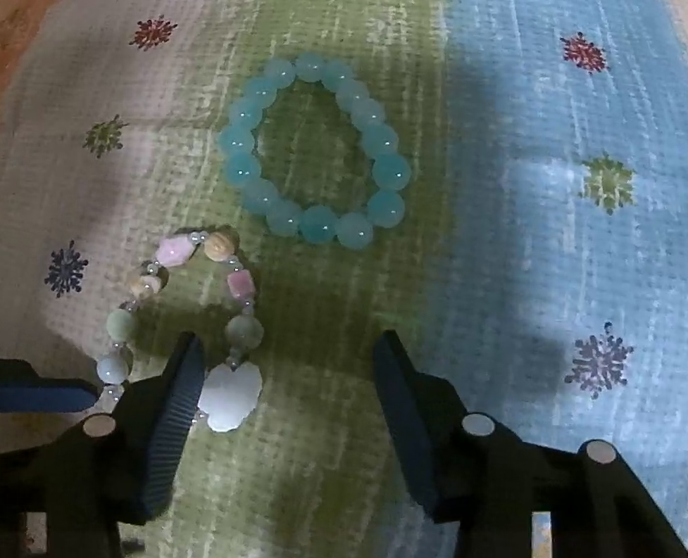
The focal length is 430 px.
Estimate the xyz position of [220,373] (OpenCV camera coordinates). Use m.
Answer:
(-0.036, 0.029, 0.123)

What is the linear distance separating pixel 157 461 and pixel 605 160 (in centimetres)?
15.8

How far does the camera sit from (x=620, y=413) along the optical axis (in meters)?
0.111

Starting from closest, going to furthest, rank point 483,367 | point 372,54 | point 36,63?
point 483,367 < point 372,54 < point 36,63

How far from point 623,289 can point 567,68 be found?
0.277 ft

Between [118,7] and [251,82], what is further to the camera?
[118,7]

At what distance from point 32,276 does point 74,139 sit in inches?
2.45

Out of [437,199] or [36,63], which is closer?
[437,199]

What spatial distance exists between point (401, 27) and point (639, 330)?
0.140m

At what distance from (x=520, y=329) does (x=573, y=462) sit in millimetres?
52

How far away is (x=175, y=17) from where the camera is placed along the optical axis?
16.2 centimetres

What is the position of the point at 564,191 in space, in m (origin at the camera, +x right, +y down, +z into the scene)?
(0.073, -0.027, 0.128)

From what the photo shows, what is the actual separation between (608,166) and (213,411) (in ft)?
0.499

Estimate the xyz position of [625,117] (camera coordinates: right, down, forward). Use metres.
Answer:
(0.108, -0.056, 0.129)

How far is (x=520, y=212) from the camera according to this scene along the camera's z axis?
0.420 feet

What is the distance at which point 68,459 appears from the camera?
63 mm

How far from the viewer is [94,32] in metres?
0.167

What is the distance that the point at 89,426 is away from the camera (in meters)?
0.072

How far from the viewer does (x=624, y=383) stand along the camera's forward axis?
11.3 centimetres

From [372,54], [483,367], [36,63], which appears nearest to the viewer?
[483,367]

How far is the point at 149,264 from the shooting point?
0.136 meters

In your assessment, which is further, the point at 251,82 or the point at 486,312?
the point at 251,82

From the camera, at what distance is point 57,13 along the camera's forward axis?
176mm
